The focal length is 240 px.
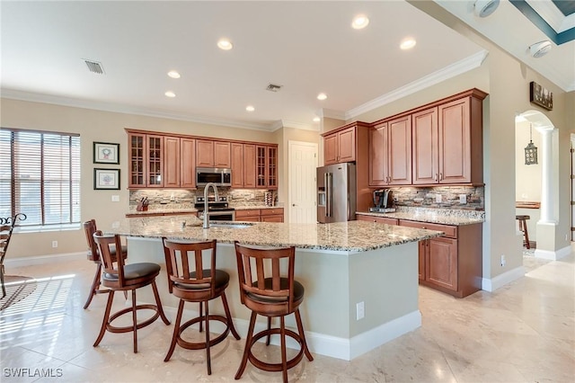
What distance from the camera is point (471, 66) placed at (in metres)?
3.18

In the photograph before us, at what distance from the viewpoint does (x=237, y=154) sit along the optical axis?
18.9 feet

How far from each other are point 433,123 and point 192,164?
4.52 meters

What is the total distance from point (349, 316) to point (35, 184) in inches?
225

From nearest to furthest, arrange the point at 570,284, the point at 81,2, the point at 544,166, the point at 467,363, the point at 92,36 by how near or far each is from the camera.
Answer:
the point at 467,363 → the point at 81,2 → the point at 92,36 → the point at 570,284 → the point at 544,166

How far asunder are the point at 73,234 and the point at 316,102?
16.9 feet

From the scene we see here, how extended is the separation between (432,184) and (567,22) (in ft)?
8.66

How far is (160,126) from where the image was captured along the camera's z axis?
5.20 m

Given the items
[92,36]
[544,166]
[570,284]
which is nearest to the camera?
[92,36]

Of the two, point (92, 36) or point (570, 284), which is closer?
point (92, 36)

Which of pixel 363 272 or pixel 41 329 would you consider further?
pixel 41 329

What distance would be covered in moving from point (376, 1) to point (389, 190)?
292 centimetres

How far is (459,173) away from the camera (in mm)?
3053

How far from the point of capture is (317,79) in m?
3.66

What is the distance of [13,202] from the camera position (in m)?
4.23

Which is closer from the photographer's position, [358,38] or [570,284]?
[358,38]

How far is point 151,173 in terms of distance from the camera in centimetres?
496

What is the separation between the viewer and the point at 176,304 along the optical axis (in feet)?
8.17

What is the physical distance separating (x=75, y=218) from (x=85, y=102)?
2.21 m

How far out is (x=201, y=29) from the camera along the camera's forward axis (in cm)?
252

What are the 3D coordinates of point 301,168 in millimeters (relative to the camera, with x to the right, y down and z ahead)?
(346, -570, 6066)

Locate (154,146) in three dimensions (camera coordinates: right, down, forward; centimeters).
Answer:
(-273, -91, 498)

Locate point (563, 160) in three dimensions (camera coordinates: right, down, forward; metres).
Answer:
(4.95, -0.56, 4.37)
